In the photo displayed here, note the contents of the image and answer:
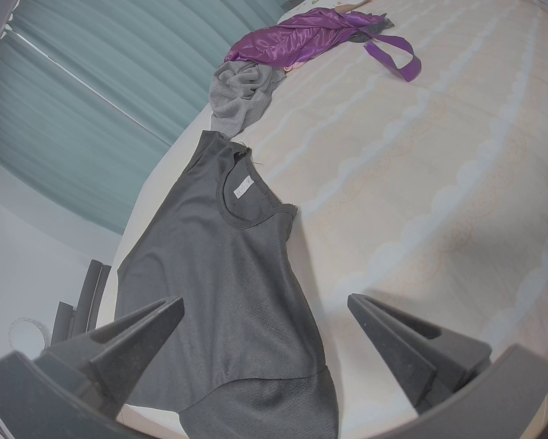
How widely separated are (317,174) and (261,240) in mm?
84

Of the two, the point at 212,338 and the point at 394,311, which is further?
the point at 212,338

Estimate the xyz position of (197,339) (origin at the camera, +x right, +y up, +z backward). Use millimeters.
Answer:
(-80, -129, -163)

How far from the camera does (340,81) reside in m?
0.22

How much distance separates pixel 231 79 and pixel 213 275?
1.164 feet

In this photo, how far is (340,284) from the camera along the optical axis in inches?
4.61

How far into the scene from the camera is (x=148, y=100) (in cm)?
110.7

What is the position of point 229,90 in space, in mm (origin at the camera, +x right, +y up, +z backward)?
(-89, 264, -310)

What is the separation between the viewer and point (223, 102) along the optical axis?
12.78 inches

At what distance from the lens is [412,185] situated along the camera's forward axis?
11.0 cm

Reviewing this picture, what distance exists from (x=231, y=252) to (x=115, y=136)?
6.292 ft

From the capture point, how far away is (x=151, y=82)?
39.88 inches

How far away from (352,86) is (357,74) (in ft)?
0.11

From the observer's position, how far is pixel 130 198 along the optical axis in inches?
67.97

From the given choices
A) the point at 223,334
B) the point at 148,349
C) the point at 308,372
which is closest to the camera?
the point at 148,349

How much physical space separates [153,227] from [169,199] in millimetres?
104

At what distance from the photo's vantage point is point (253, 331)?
0.422 feet

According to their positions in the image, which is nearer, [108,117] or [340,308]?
[340,308]

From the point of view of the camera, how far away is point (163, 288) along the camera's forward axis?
0.857 feet

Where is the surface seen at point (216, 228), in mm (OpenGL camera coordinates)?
(-77, -13, -233)

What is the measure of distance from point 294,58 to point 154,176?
111.6cm

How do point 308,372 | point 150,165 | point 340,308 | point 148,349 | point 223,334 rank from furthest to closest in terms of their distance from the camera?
point 150,165, point 223,334, point 340,308, point 308,372, point 148,349

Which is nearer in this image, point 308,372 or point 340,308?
point 308,372
